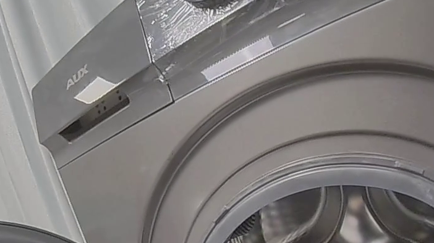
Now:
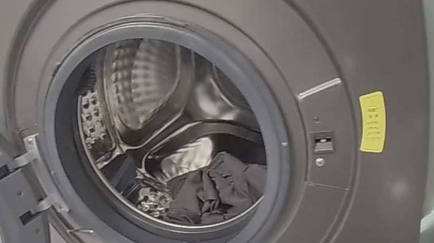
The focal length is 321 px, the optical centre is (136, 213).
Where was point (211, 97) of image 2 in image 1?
[360, 226]
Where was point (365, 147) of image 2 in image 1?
out of view
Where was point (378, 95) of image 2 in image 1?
out of view
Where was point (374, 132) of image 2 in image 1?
out of view
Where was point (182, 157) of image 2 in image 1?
out of view
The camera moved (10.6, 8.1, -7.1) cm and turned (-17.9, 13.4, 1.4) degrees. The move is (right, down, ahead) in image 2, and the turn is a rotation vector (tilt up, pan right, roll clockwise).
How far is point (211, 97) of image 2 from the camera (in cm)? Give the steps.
In image 1: (360, 226)
Lens distortion: too large to triangulate
Depth by eye ≈ 57.5 cm
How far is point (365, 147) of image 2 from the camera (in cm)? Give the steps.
In image 1: out of view, so can't triangulate
Depth by eye ≈ 25.0 cm
